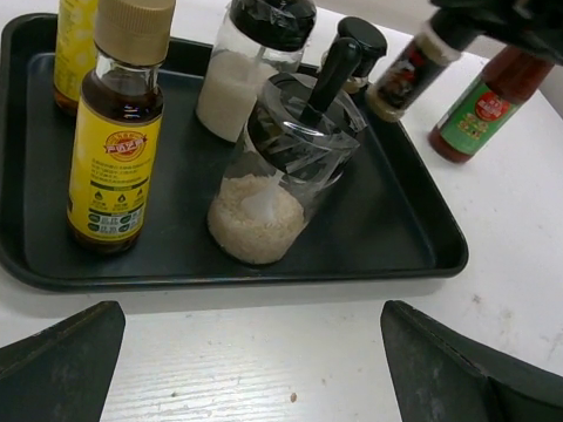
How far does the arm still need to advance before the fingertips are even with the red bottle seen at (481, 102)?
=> ~12.4in
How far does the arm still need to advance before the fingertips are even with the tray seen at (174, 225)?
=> ~5.2in
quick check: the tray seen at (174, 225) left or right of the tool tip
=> left
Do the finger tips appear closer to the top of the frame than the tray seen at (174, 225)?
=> no
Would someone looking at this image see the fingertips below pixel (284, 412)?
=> no
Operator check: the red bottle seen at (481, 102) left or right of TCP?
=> right
